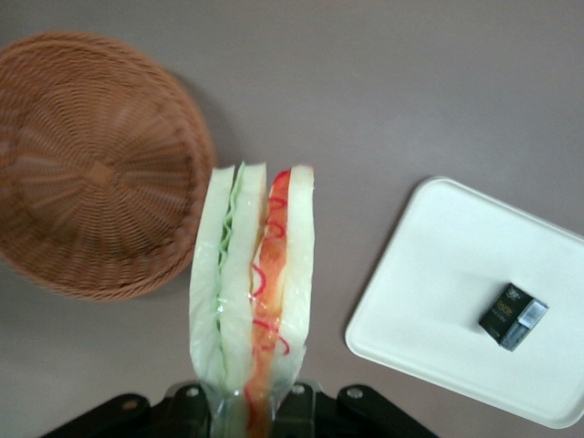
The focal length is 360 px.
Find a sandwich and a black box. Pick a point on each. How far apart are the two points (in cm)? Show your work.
Sandwich: pixel (251, 275), depth ≈ 12.3 cm
Black box: pixel (513, 316), depth ≈ 44.8 cm
Difference across the image ≈ 31.0 cm
Depth difference = 44.8 − 12.3 = 32.5 cm
Total distance = √(difference across the image² + depth difference²) = √(31.0² + 32.5²) = 44.9 cm
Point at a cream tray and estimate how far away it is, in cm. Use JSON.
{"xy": [438, 292], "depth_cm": 47.8}
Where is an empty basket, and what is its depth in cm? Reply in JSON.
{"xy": [92, 164], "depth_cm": 42.9}
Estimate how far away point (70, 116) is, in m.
0.412
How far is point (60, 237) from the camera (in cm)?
44.8
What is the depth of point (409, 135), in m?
0.435
